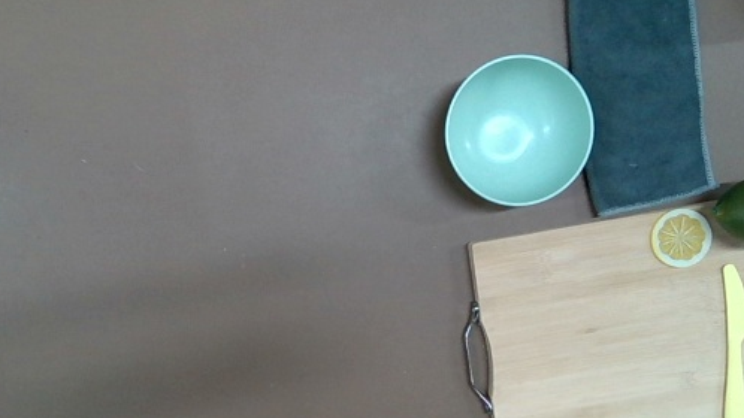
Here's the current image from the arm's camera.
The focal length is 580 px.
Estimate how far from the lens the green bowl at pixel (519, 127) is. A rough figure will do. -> Around 56 centimetres.
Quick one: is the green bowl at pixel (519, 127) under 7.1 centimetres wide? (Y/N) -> N
